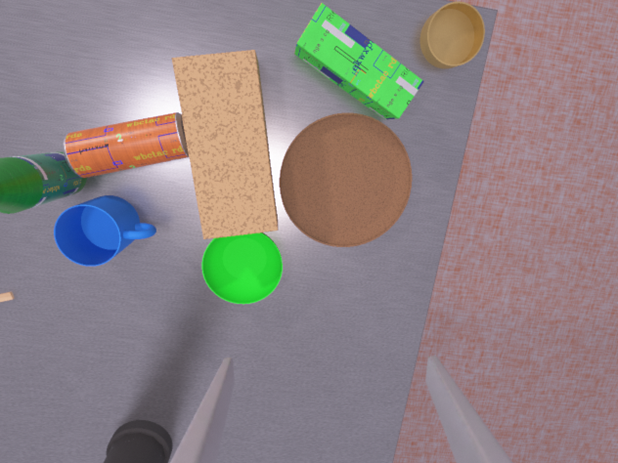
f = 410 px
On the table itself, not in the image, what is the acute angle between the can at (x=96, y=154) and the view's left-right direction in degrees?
11
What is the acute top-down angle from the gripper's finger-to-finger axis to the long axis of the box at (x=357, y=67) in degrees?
34
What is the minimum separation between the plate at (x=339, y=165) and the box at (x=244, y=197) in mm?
6
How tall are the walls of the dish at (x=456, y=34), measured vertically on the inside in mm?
23
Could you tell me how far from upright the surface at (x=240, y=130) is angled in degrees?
90
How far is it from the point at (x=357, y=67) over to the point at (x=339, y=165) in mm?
126
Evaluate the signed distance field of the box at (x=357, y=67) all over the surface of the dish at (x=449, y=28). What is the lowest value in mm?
40
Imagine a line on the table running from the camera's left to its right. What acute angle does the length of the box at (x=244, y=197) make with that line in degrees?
84
